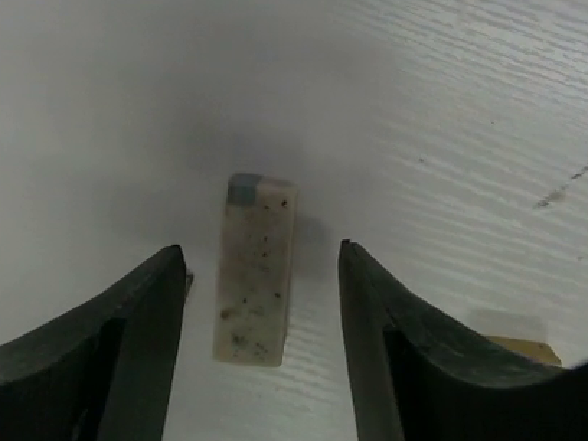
How much farther than pixel (72, 388) is pixel (353, 51) from the camera? [millimetres] Just the number.
78
In this picture, how far from the camera is the beige eraser at (257, 268)? [millimetres] Just the number.
156
In three-dimensional space, how far apart are pixel (379, 242) and the beige eraser at (257, 268)? [millimetres] Just the number.
35
Depth-wise, which is further back, pixel (349, 431) or pixel (384, 273)?
pixel (349, 431)
What's the camera depth reading for pixel (503, 150)? [millimetres] Just the number.
153
how far is pixel (349, 431) from pixel (353, 51) in real life
[millimetres] Just the number.
113
